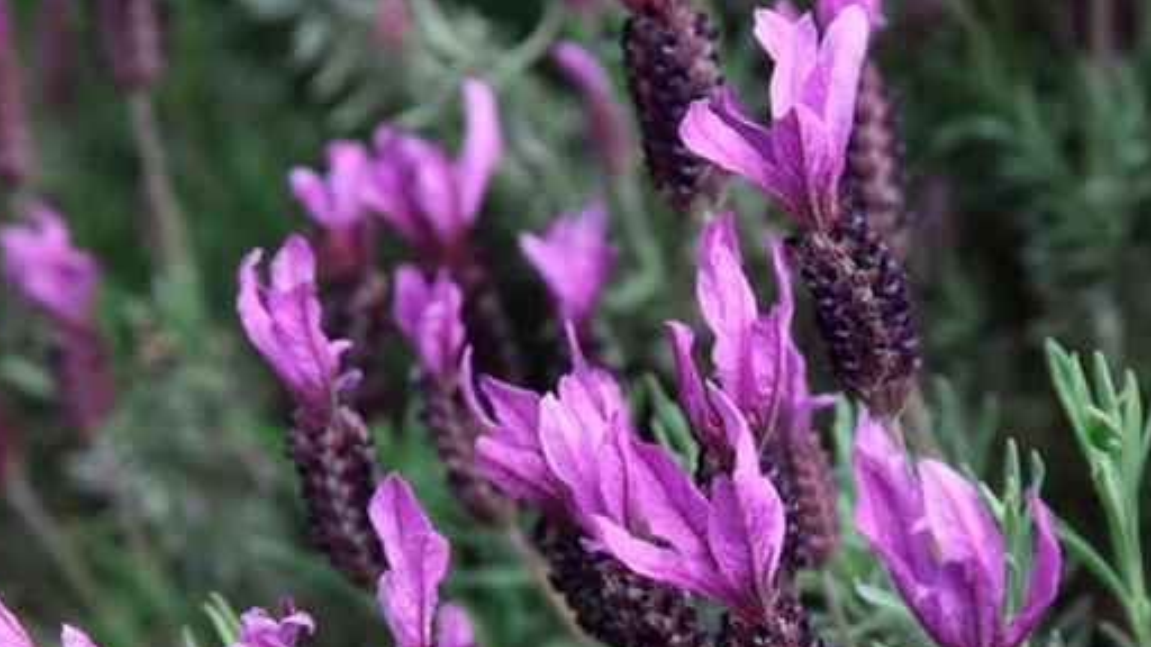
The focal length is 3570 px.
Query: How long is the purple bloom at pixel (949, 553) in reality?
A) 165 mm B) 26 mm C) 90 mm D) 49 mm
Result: B
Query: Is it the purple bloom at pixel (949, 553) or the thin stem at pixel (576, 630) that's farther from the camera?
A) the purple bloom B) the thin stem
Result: B
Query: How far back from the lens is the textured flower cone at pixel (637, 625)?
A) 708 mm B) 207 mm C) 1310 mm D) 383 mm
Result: D
